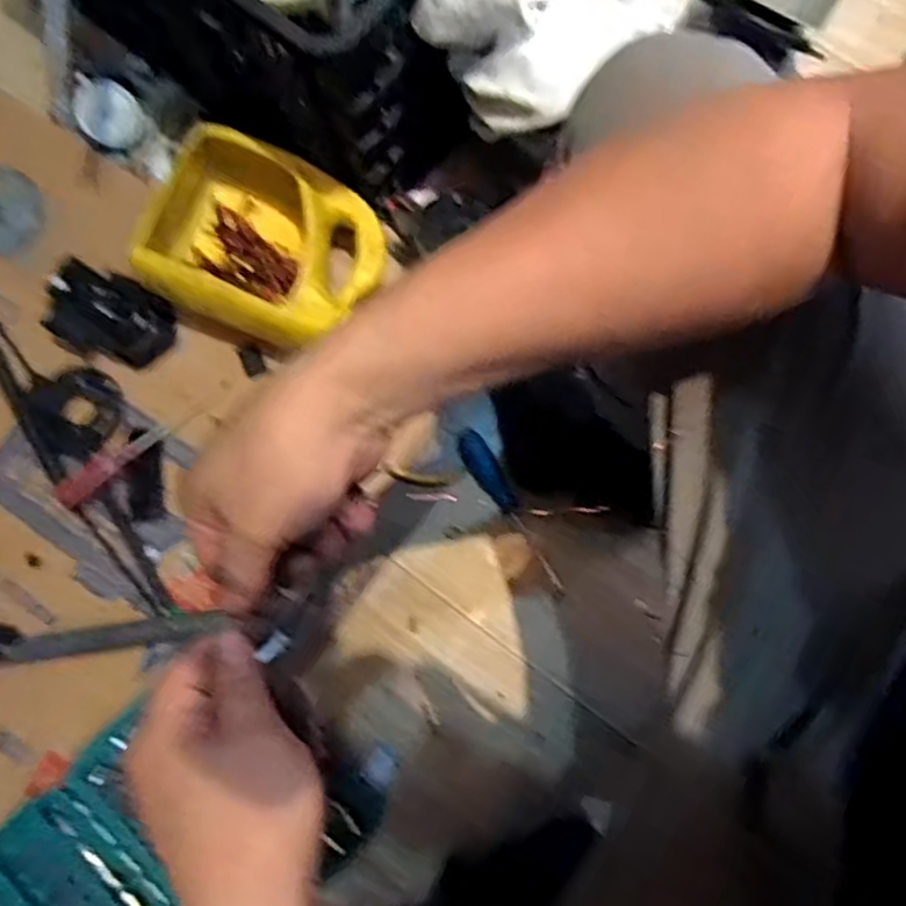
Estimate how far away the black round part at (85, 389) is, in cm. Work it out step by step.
Opposite edges: (27, 407), (126, 407)
True size ~ 10.5 cm
Size in pixels = 126 - 27 = 99 px
Focal length ~ 730 px
Depth = focal length * true size / size in pixels = 730 * 10.5 / 99 = 77.4 cm
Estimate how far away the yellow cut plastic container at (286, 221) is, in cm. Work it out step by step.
Opposite edges: (169, 172), (376, 290)
True size ~ 24.6 cm
Size in pixels = sqrt((376 - 169)**2 + (290 - 172)**2) = 238 px
Depth = focal length * true size / size in pixels = 730 * 24.6 / 238 = 75.5 cm
